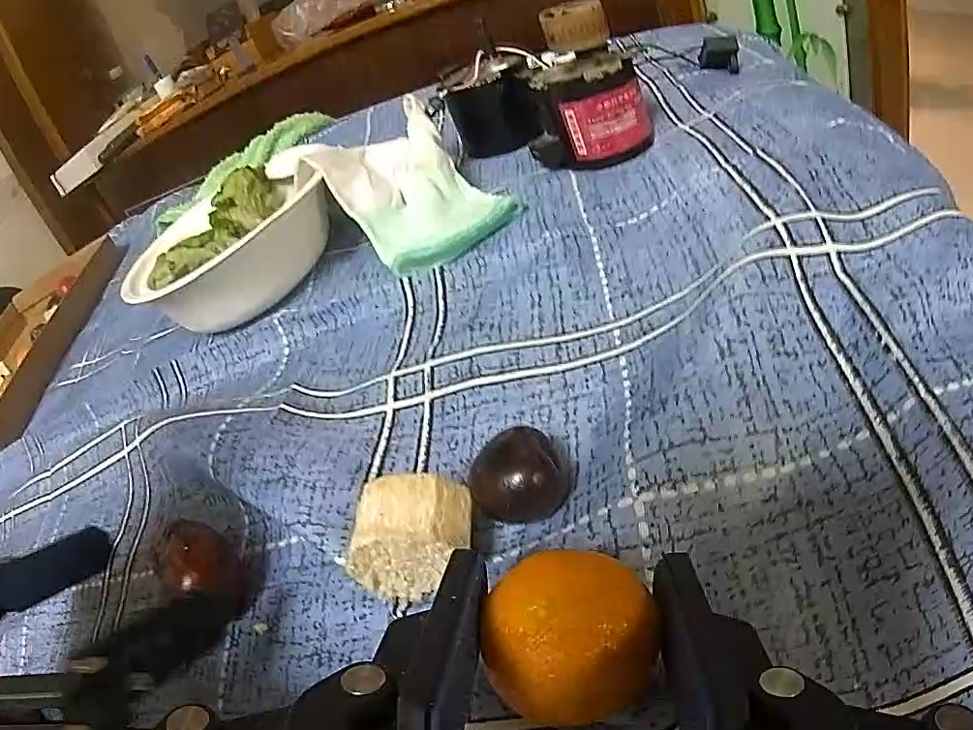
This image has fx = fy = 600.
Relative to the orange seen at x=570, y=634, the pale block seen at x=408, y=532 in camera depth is farther.
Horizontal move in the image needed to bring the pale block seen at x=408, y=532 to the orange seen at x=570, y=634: right.
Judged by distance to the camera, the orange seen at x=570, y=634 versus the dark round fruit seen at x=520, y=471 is closer.
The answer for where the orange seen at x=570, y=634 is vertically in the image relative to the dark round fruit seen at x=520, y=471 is down.
